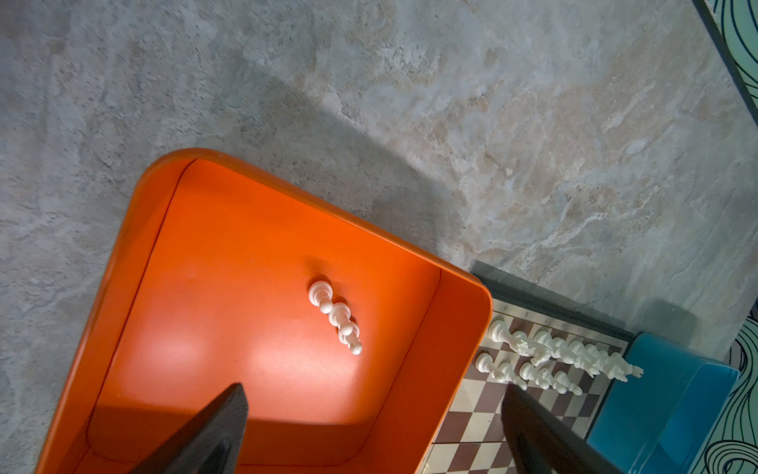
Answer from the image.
If we cropped this photo down to only its right half, would the part of the orange tray @ (203,316) still be in it?
No
Going by the picture, should the orange tray @ (203,316) be shifted right or left to make it more off-centre?
Left
